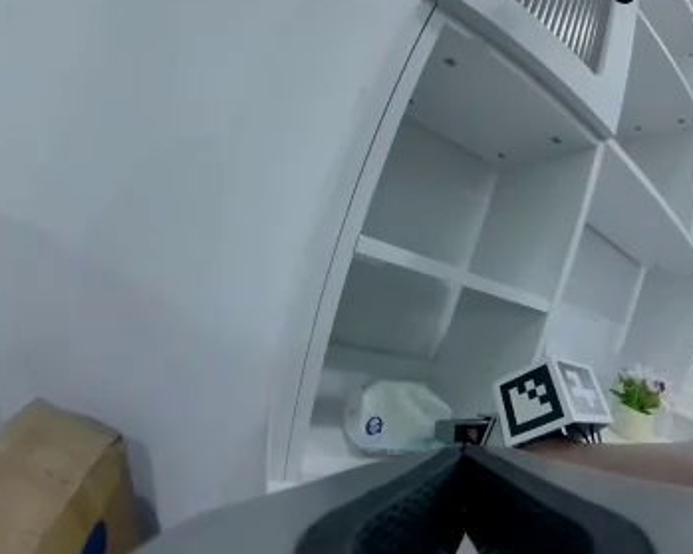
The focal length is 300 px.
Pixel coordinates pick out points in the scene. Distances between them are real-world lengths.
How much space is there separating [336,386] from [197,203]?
346 mm

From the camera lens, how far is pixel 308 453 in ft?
1.06

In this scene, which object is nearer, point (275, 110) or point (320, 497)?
point (320, 497)

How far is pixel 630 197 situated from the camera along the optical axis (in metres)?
0.37

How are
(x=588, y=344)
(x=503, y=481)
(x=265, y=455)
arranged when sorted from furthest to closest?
(x=588, y=344)
(x=265, y=455)
(x=503, y=481)

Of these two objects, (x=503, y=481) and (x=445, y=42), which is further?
(x=445, y=42)

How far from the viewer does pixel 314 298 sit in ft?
0.87

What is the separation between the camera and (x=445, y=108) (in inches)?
15.58

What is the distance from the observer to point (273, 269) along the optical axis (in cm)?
26.2

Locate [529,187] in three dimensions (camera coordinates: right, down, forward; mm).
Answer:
(283, -152, 409)

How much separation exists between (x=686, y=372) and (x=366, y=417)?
0.92m

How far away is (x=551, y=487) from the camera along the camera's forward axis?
57mm

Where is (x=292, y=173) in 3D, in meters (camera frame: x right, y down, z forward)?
(-0.046, -0.084, 0.252)

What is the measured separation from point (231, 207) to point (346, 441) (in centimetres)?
29.1

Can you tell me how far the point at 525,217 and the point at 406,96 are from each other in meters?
0.28

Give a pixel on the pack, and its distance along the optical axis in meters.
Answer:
[392, 417], 0.329 meters

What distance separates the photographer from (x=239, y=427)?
0.29 meters

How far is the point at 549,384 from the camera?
0.20 meters
